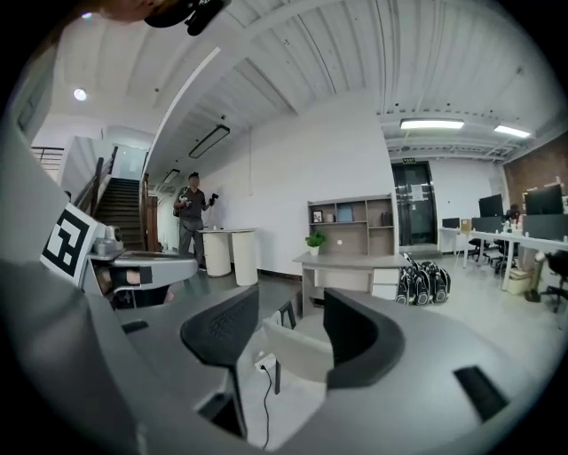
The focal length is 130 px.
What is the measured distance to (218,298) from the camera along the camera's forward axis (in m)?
0.079

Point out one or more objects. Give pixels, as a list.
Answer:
- person (193, 214)
- desk (346, 260)
- white counter (226, 253)

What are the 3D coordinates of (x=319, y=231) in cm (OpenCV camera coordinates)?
(39.1, 8.1, 149.7)

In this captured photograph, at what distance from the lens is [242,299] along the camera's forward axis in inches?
3.54

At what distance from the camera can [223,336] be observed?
2.65 inches

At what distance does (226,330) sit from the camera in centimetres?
7.1

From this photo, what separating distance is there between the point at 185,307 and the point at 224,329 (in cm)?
2.9

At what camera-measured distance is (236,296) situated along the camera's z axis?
88 mm

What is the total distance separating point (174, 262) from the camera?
0.403 feet

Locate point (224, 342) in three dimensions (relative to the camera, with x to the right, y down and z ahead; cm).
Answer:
(-4.0, 7.8, 6.7)

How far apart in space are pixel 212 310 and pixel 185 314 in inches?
0.64

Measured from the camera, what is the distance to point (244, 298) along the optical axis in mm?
92

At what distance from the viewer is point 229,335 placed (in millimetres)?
72
